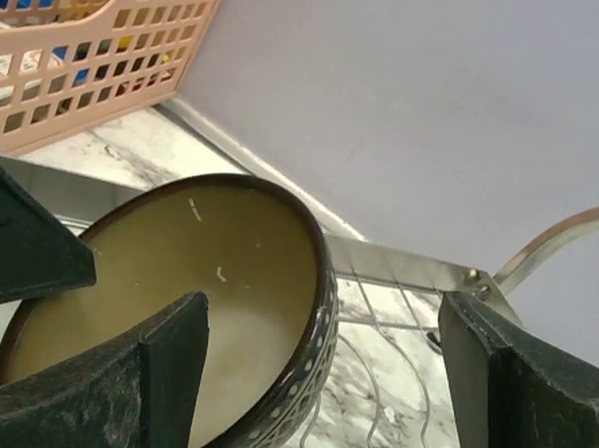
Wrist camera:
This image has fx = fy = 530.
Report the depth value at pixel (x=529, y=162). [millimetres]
425 millimetres
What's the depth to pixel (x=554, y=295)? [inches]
18.2 inches
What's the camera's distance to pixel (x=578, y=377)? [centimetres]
8.1 centimetres
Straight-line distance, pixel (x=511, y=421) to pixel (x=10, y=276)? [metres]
0.140 metres
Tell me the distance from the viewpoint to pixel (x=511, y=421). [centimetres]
8.6 centimetres
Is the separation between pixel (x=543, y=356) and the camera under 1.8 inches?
Nope
